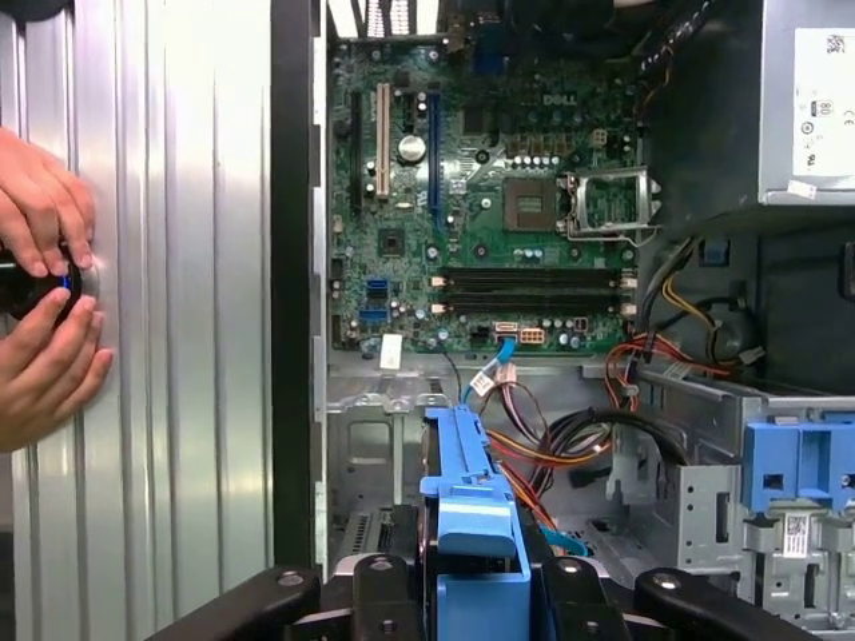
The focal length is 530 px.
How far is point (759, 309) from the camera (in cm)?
43.0
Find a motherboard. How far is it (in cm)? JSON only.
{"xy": [461, 147], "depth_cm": 41.5}
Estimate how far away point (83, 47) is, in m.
0.422
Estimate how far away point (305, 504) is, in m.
0.269
